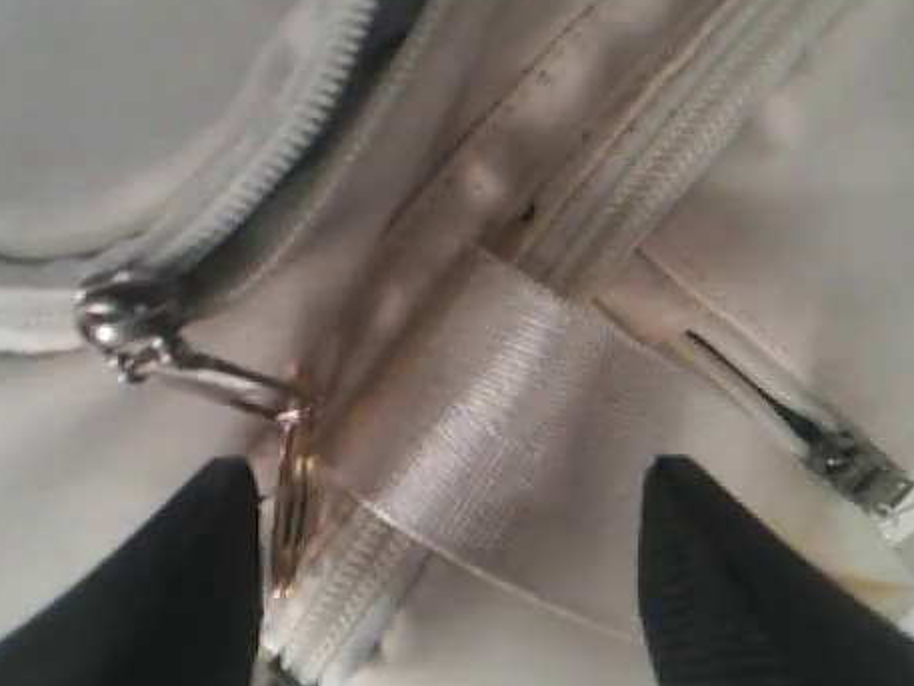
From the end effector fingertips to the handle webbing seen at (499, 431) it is 1.9 centimeters.
